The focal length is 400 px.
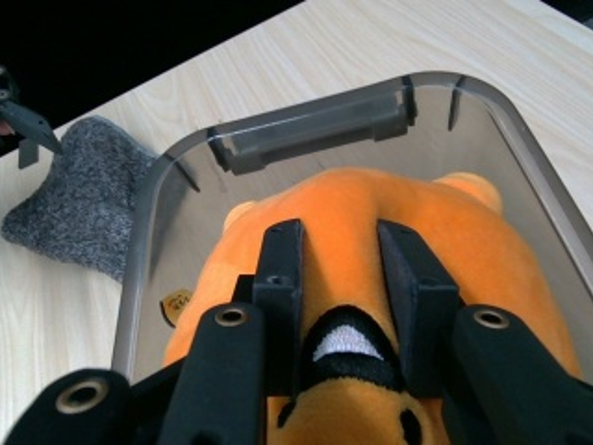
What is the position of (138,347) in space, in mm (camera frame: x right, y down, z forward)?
(-57, 45, 144)

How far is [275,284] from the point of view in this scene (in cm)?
7.3

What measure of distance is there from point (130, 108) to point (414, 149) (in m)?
0.346

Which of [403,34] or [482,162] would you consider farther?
[403,34]

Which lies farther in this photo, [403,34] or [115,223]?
[403,34]

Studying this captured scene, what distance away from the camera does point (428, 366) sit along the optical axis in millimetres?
74

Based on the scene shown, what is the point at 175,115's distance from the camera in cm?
41.2

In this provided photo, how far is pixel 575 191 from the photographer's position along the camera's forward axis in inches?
10.64

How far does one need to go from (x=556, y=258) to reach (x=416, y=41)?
0.316 m

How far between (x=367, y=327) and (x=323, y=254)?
0.068 ft

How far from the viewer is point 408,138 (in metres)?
0.198

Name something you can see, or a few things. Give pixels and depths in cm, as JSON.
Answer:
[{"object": "orange plush toy", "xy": [341, 240], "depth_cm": 9.6}]

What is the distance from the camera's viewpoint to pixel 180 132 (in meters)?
0.397

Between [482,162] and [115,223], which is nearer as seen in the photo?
[482,162]

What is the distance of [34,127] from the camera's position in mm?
266

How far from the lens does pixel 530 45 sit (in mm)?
347

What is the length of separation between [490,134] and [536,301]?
0.091 m

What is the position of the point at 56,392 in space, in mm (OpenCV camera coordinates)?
(-34, 24, 56)
